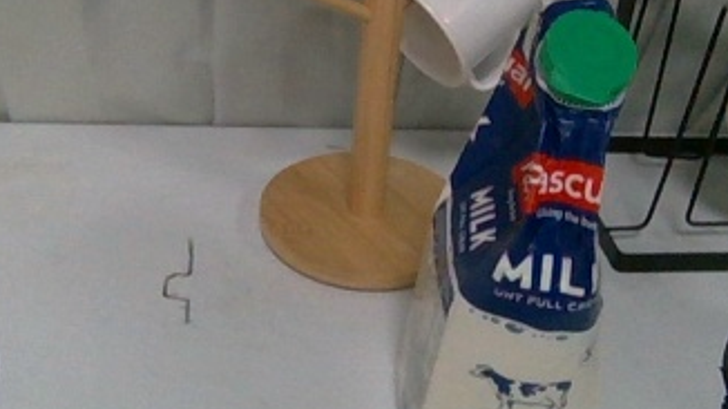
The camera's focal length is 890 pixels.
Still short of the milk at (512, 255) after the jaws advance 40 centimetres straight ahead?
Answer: Nope
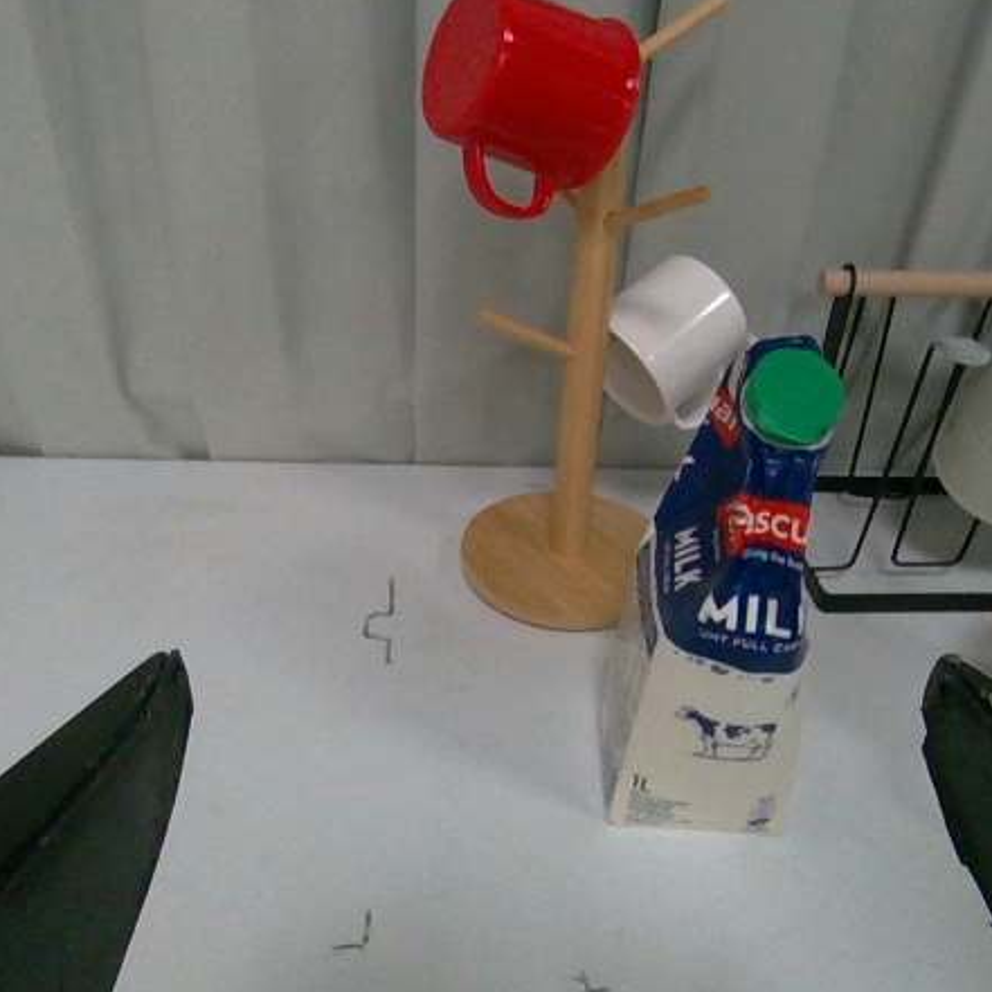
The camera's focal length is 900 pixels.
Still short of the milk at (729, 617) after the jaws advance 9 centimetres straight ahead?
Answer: Yep
